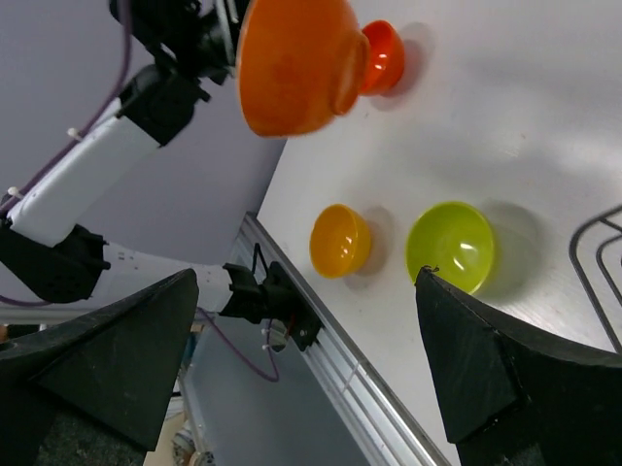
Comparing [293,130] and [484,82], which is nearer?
[293,130]

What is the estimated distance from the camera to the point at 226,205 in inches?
35.41

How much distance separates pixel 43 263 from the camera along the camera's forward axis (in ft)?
1.40

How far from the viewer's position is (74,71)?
64.1 centimetres

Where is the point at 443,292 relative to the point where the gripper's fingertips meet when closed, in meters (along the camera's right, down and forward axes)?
(0.044, 0.001, -0.031)

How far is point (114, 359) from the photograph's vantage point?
9.0cm

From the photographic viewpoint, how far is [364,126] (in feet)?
2.09

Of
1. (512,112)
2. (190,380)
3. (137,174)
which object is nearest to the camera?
(512,112)

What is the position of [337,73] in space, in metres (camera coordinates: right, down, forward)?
(0.012, -0.100, 0.242)

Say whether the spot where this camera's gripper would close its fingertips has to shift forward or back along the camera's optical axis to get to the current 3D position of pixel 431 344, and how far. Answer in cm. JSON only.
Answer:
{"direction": "back", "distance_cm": 2.0}

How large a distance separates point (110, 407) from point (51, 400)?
0.02 m

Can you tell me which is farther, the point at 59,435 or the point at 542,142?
the point at 542,142

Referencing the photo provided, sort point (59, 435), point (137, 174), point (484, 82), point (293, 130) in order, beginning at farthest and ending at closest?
point (137, 174) → point (484, 82) → point (293, 130) → point (59, 435)

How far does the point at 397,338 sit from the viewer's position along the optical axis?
518 millimetres

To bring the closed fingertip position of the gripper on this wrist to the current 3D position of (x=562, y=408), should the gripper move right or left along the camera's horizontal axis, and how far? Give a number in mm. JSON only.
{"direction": "right", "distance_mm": 44}

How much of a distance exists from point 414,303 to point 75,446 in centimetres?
46.5

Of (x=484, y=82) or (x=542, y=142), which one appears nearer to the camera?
(x=542, y=142)

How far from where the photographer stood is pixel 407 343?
1.652ft

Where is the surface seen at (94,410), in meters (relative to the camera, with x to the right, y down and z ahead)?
(-0.049, 0.039, 0.083)

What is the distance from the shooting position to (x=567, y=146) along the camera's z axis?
15.03 inches

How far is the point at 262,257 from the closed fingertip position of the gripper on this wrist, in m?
0.69

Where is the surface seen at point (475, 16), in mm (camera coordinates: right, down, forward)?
(205, -279, 492)

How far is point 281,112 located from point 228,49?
137 mm

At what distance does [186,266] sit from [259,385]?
1.102ft

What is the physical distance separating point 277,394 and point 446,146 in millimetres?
534

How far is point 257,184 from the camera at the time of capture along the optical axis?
90.9 centimetres

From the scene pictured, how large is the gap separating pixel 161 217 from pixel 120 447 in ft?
2.64
